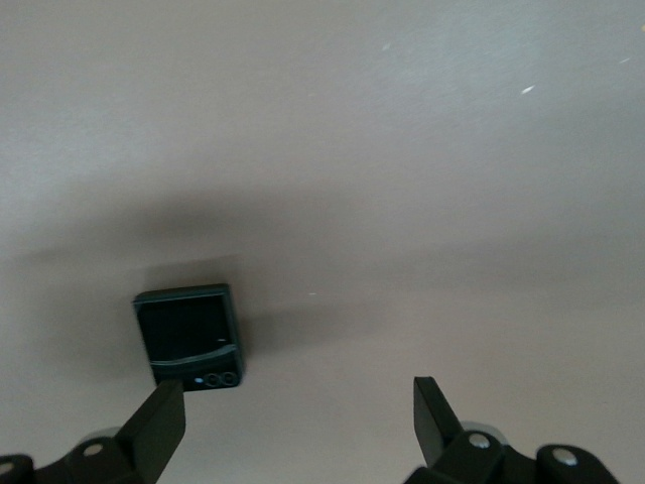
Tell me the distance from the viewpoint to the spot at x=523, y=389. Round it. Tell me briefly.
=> 32 centimetres or so.
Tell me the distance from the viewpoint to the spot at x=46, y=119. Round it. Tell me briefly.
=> 27 centimetres or so.
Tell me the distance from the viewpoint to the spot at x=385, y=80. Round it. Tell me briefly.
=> 26 centimetres or so.
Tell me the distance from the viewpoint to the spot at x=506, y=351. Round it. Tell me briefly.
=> 31 centimetres or so.
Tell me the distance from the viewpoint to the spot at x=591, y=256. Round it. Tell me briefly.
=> 29 centimetres or so.
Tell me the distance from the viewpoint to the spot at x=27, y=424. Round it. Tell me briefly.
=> 34 centimetres or so.
